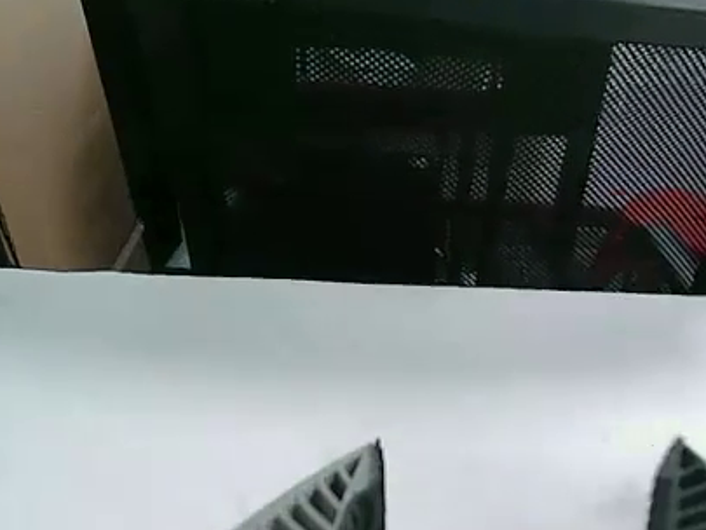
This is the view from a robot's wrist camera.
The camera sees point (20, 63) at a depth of 113.8 cm.
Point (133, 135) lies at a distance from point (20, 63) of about 42.9 cm.
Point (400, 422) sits 37.7 cm from the camera.
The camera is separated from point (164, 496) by 33.2 cm.
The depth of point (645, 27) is 40.8 cm.
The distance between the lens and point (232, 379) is 40.4 cm.
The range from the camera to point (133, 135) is 156.5 cm.
